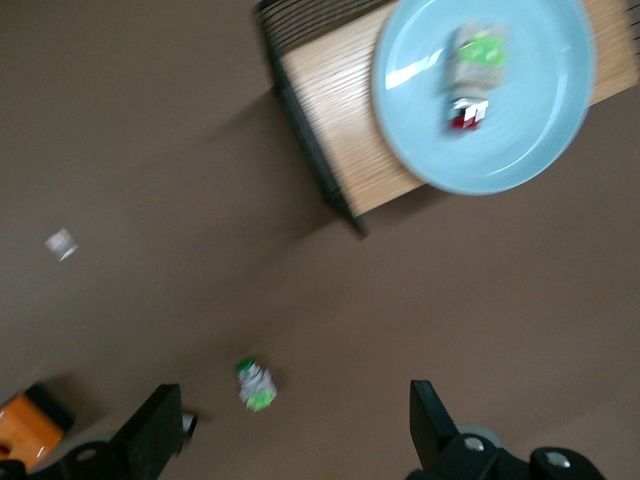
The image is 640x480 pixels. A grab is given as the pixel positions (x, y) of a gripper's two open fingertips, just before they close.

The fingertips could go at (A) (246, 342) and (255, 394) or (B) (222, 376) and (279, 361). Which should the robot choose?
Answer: B

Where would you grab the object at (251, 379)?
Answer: [[235, 386], [276, 370]]

